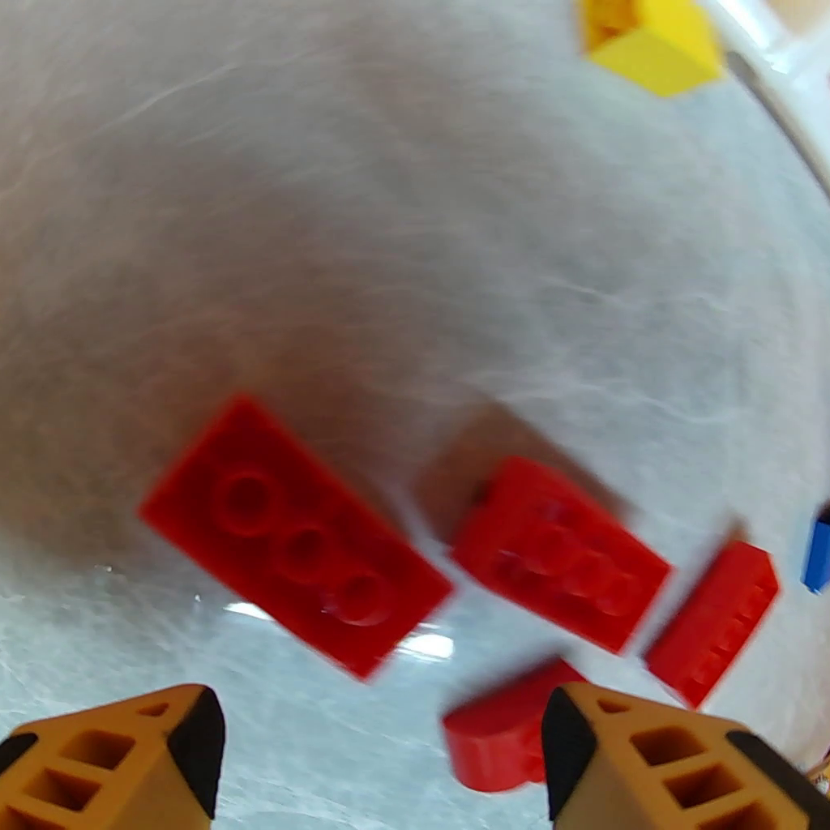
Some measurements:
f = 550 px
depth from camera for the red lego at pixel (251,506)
10.5cm.
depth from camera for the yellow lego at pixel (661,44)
10.8cm.
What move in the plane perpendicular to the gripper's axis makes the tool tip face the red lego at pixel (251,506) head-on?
Left 1.7cm, then up 2.2cm.
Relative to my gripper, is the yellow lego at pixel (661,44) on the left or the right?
Right.
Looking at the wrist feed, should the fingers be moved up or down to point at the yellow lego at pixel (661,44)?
Up.
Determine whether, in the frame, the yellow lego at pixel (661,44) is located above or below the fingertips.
Above.
